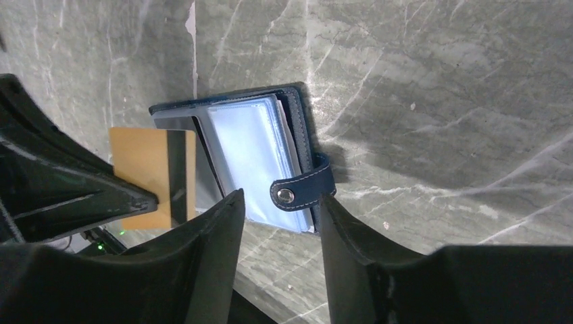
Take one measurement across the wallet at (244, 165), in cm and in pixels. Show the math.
True size ~ 9.9 cm
Opposite edges: (233, 93), (254, 221)
Size in the image = sqrt((254 - 233)**2 + (221 - 93)**2) = 130 px
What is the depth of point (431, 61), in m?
0.125
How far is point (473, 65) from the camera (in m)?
0.117
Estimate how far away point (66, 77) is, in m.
0.337
